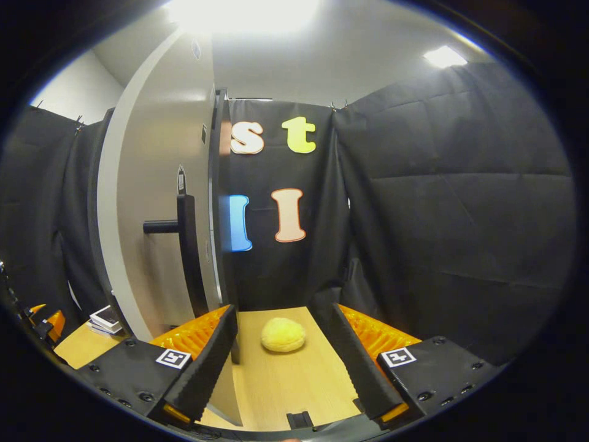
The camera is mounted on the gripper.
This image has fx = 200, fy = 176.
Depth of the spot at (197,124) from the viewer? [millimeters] about 273 mm
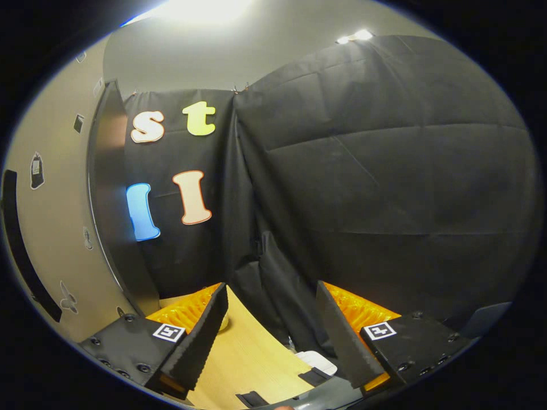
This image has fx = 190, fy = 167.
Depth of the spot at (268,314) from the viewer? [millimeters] about 905 mm
